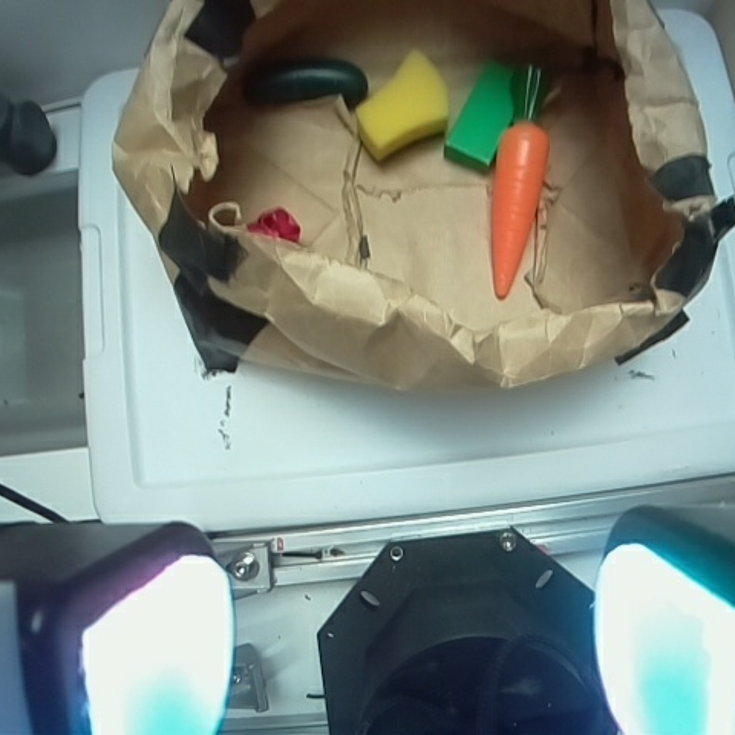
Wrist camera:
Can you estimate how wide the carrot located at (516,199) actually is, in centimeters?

My estimate is 2.5 centimeters.

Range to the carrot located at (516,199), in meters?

0.266 meters or so.

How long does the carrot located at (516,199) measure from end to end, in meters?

Around 0.122 meters, longest side.

